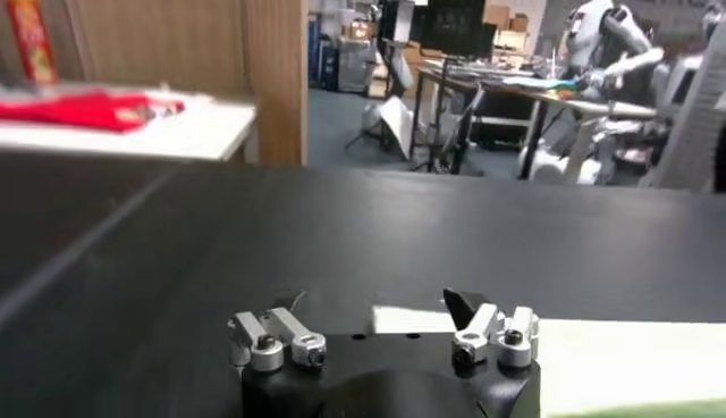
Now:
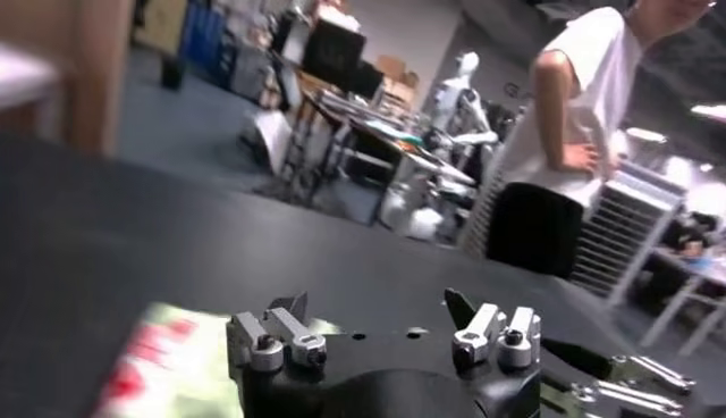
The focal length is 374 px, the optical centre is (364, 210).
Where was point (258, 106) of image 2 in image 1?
[367, 98]
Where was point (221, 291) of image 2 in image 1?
[549, 275]
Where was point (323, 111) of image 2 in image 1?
[451, 83]
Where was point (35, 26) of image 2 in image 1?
[220, 78]
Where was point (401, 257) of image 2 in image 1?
[671, 211]
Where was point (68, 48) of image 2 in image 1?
[244, 88]
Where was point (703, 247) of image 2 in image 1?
out of view
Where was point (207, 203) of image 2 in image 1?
[460, 193]
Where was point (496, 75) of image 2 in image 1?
out of view
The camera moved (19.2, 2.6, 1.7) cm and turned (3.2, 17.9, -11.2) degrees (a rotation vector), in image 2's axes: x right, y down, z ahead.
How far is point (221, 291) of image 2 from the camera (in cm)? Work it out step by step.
Same point in image 1: (549, 275)
Lens distortion: small
Corrected for the turn = (549, 275) rotated by (-3.2, -17.9, 11.2) degrees = (405, 311)
Parallax in x = 405 - 221 = 184 px
Pixels from centre = 405 - 364 = 41 px
Depth = (focal length * move right - pixels from centre * move ahead) / parallax = (374 * 19.2 - 41 * 1.7) / 184 = (7180.8 - 69.7) / 184 = 7111.1 / 184 = 38.6 cm
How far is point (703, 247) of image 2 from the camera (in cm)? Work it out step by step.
Same point in image 1: out of view, so can't triangulate
Depth ~ 286.7 cm
